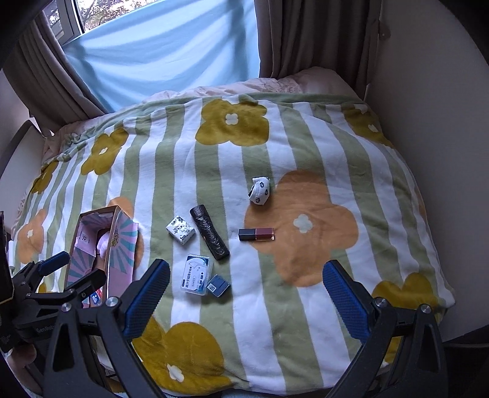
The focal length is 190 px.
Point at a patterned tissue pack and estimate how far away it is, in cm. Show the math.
Location: (181, 230)
Edge pixels: (173, 237), (187, 222)
Span in the image = sqrt((187 - 173)^2 + (237 - 222)^2) = 21 px
True span: about 5.0 cm
Distance = focal length * true span / span in the image = 190 * 5.0 / 21 = 45.2 cm
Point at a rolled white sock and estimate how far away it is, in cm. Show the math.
Location: (260, 190)
Edge pixels: (256, 204), (263, 176)
Span in the image = sqrt((263 - 256)^2 + (204 - 176)^2) = 29 px
True span: about 7.3 cm
Distance = focal length * true span / span in the image = 190 * 7.3 / 29 = 47.8 cm
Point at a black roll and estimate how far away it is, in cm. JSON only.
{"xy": [209, 236], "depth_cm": 44.2}
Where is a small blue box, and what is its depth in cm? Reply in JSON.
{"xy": [218, 285], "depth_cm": 36.9}
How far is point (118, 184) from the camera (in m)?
0.546
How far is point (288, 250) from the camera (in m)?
0.415
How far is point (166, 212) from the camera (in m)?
0.496
